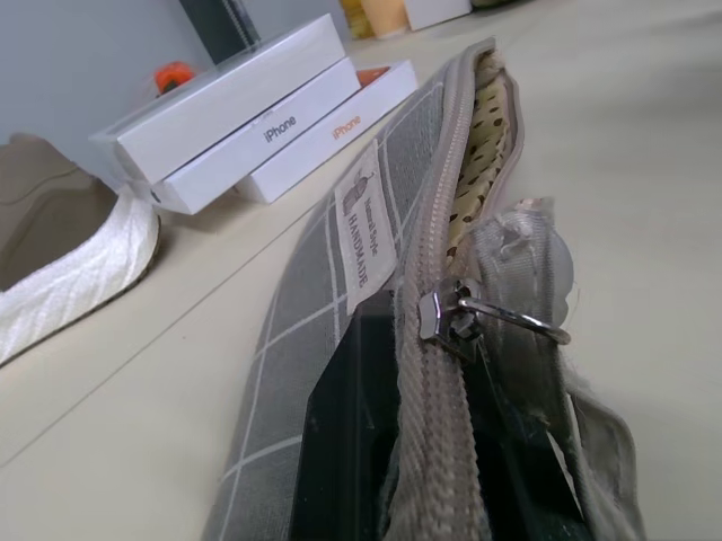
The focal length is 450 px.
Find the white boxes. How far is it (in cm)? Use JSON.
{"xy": [258, 125], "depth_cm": 30.4}
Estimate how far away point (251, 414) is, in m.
0.15
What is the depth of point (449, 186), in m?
0.09
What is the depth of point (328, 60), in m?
0.34
